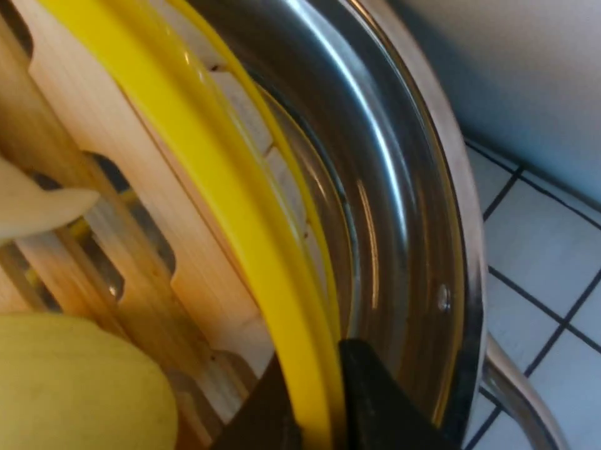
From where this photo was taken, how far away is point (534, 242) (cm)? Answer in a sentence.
The estimated depth of point (534, 242) from the camera is 21.7 centimeters.

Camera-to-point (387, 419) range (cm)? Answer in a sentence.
By my estimate, point (387, 419) is 8.4 centimeters from the camera.

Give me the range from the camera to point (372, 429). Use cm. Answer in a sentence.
Looking through the camera, point (372, 429) is about 8.1 centimeters away.

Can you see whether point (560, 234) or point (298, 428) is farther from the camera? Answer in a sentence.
Of point (560, 234) and point (298, 428), the camera is farther from point (560, 234).

